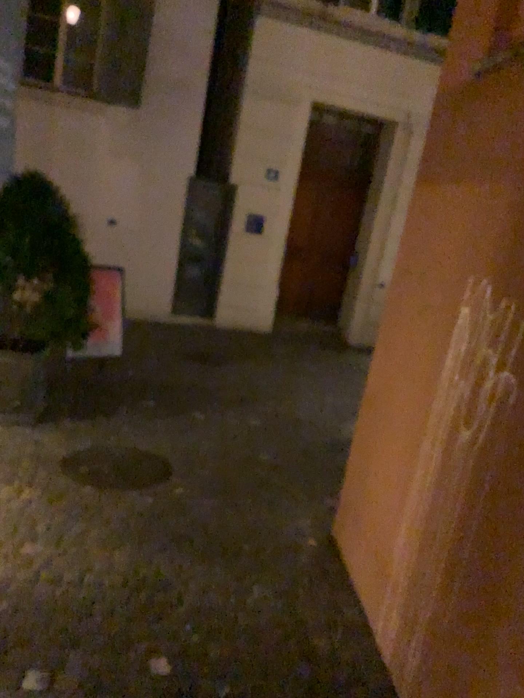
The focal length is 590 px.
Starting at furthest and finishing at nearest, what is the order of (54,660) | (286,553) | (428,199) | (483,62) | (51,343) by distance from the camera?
(51,343), (286,553), (428,199), (483,62), (54,660)

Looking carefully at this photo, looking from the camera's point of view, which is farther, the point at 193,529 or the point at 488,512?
the point at 193,529

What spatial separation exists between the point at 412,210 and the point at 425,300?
21.6 inches

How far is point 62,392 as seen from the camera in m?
4.81

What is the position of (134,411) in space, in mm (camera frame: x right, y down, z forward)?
(-1077, 596, 4988)

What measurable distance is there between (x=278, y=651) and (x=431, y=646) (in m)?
0.70

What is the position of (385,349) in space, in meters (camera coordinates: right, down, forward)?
(0.64, 0.04, 3.06)

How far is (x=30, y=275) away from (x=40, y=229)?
340 millimetres

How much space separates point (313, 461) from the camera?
470 cm

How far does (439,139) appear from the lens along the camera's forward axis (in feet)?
9.13

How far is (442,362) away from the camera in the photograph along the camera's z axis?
239cm

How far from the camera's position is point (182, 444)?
4562mm

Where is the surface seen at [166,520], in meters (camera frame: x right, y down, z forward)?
(-0.54, 1.03, 3.38)

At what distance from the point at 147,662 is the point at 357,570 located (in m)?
1.15

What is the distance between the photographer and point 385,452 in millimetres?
2869

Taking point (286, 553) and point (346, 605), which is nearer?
point (346, 605)

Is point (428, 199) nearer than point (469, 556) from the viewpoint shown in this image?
No

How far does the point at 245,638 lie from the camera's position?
2562 mm

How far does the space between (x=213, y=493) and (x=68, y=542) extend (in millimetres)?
1070

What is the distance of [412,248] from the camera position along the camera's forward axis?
9.68 ft

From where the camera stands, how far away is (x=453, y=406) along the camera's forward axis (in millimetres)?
2250

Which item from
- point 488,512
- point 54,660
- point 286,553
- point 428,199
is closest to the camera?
point 488,512

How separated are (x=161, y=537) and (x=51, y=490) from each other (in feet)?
2.52
